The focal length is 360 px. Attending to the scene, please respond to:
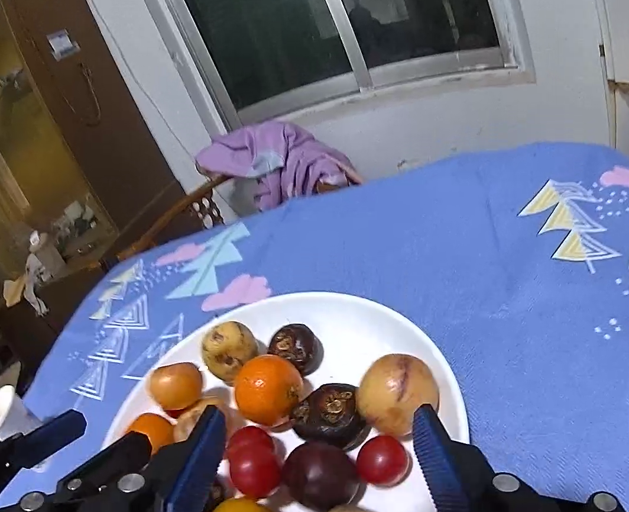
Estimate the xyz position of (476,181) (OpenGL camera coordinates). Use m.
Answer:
(0.187, 0.093, -0.391)

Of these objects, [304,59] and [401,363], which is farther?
[304,59]

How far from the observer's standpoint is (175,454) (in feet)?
0.270

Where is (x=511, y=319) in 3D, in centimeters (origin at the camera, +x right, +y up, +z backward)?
(14.1, -4.1, -23.1)

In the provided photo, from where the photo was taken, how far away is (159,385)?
21.5 cm

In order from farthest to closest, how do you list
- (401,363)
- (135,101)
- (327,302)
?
(135,101) → (327,302) → (401,363)

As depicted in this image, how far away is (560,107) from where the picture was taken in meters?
0.974

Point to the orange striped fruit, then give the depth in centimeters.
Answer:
(175, 385), 21.6 centimeters

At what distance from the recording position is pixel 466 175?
1.337ft

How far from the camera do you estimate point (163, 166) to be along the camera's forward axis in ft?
4.419

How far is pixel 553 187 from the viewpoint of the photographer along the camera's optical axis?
32.9cm

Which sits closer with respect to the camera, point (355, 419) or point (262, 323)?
point (355, 419)

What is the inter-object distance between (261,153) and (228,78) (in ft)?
1.842

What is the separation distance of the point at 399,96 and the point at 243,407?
46.02 inches

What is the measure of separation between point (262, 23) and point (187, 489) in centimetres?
144.7

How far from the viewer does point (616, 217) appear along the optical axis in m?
0.262

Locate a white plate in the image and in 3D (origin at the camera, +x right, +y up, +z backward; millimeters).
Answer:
[443,376], at (70, -63, -181)

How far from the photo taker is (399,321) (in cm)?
22.5

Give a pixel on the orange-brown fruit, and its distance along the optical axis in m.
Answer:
(396,385), 0.169 m

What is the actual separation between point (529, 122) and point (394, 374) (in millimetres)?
1236
